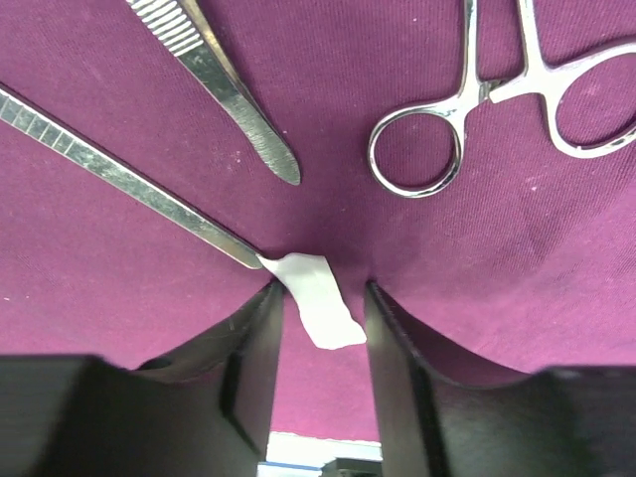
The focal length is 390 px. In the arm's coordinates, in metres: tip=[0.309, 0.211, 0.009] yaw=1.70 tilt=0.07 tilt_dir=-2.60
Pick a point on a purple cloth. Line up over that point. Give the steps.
Purple cloth: at (515, 260)
Going straight down, the gripper lands at: (322, 291)
Error right in the image ≈ 0.064 m
Error up in the image ≈ 0.022 m
Image right, in the arm's axes = (cos(yaw), sin(yaw)) = (cos(1.70), sin(1.70)) = (-0.129, 0.992)
Image up, in the arm's axes = (-sin(yaw), cos(yaw)) = (-0.992, -0.129)
Move = error right × image right + error up × image up = 0.064 × (-0.129, 0.992) + 0.022 × (-0.992, -0.129) = (-0.030, 0.061) m
New position = tip + move = (0.309, 0.211) + (-0.030, 0.061) = (0.279, 0.272) m
Length of the move = √((-0.030)² + 0.061²) = 0.068 m
Lined up before the move (within 0.02 m)? 0.068 ≥ 0.02, so no
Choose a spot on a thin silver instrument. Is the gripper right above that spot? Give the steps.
Thin silver instrument: at (180, 25)
Going straight down, the gripper lands at: (322, 291)
Error right in the image ≈ -0.026 m
Error up in the image ≈ 0.095 m
Image right, in the arm's axes = (cos(yaw), sin(yaw)) = (cos(1.70), sin(1.70)) = (-0.129, 0.992)
Image up, in the arm's axes = (-sin(yaw), cos(yaw)) = (-0.992, -0.129)
Move = error right × image right + error up × image up = -0.026 × (-0.129, 0.992) + 0.095 × (-0.992, -0.129) = (-0.091, -0.038) m
New position = tip + move = (0.309, 0.211) + (-0.091, -0.038) = (0.218, 0.173) m
Length of the move = √((-0.091)² + (-0.038)²) = 0.099 m
Lined up (within 0.02 m)? 0.099 ≥ 0.02, so no
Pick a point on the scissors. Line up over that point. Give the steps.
Scissors: at (540, 79)
Going straight down, the gripper lands at: (322, 291)
Error right in the image ≈ 0.046 m
Error up in the image ≈ 0.086 m
Image right, in the arm's axes = (cos(yaw), sin(yaw)) = (cos(1.70), sin(1.70)) = (-0.129, 0.992)
Image up, in the arm's axes = (-sin(yaw), cos(yaw)) = (-0.992, -0.129)
Move = error right × image right + error up × image up = 0.046 × (-0.129, 0.992) + 0.086 × (-0.992, -0.129) = (-0.091, 0.035) m
New position = tip + move = (0.309, 0.211) + (-0.091, 0.035) = (0.218, 0.246) m
Length of the move = √((-0.091)² + 0.035²) = 0.097 m
Lined up before the move (within 0.02 m)? 0.097 ≥ 0.02, so no
